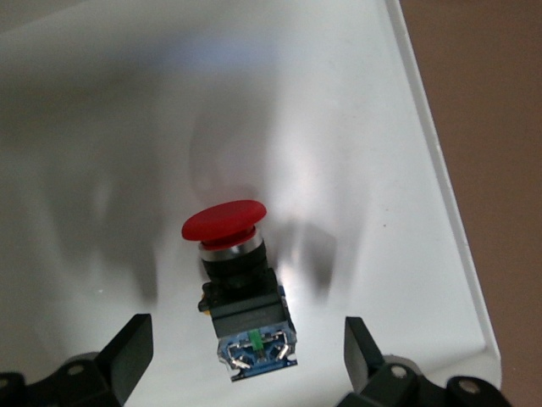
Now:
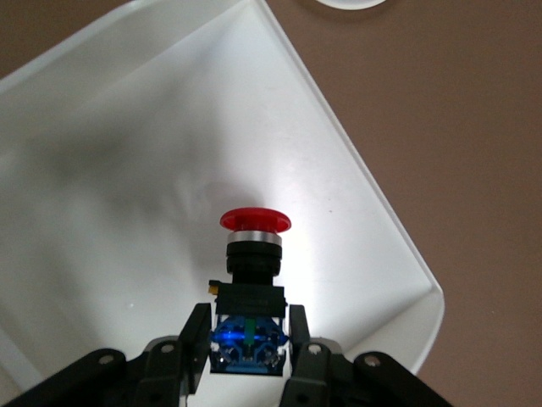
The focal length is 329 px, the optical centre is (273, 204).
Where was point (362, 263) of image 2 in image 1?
[406, 300]
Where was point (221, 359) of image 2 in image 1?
moved
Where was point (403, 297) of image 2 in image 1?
[447, 351]
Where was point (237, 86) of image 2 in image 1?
[300, 26]
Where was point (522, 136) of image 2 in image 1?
out of view
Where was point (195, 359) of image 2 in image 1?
on the gripper
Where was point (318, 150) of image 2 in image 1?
[388, 141]
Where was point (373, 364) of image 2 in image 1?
on the gripper
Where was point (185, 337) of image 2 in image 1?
on the gripper
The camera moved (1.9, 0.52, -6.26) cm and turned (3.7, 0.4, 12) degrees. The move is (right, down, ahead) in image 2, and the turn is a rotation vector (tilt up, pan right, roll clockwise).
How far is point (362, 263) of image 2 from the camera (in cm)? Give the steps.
In image 1: (406, 300)
Lens distortion: small
Without the rotation = (406, 300) rotated by (-3.7, -0.4, -12) degrees = (425, 293)
Shift in x = 425 - 362 = 63 px
Pixels from centre = 425 - 273 = 152 px
Depth = (focal length · move right - pixels from centre · move ahead) / shift = (329 · 1.9 - 152 · (-6.26)) / 63 = (625.1 - (-951.52)) / 63 = 1576.62 / 63 = 25.0 cm
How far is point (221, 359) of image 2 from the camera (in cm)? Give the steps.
In image 1: it moved, so can't triangulate
Estimated depth ≈ 13.5 cm
